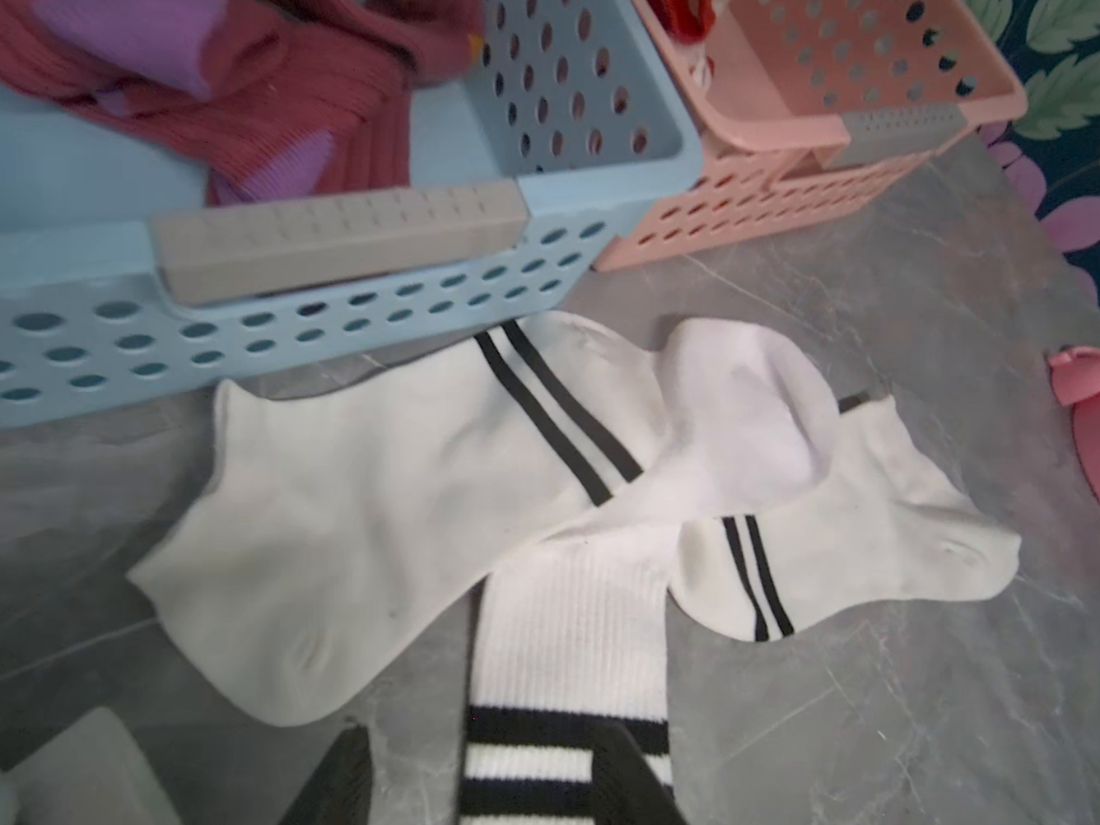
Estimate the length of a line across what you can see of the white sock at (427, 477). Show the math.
Real size ≈ 25.3 cm
Edge pixels: (156, 605), (751, 325)
Apparent size = √((751 - 156)² + (605 - 325)²) = 658 px
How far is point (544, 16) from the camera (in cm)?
20.5
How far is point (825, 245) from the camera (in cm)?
31.4
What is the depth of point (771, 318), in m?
0.280
